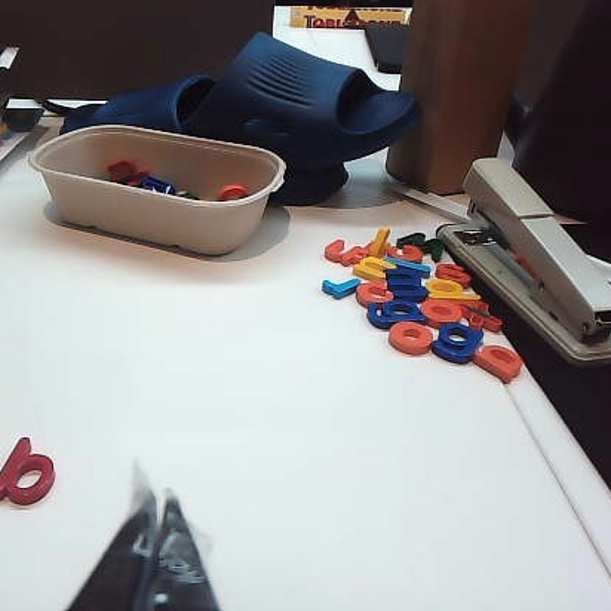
### How far do the fingertips need to slide left or right to match up with the stapler (centimeters)?
Something like 18.6 cm to the right.

### For alignment with the red letter at pixel 22,461, what lateral step should the arm take (centimeters)?
It comes to 8.1 cm to the left.

### In the direction the fingers point, how far is the red letter at pixel 22,461 ahead of the jaws (centimeters)?
About 14.3 cm.

### Looking at this photo, what's the depth of the stapler (centimeters)?
Looks like 42.3 cm.

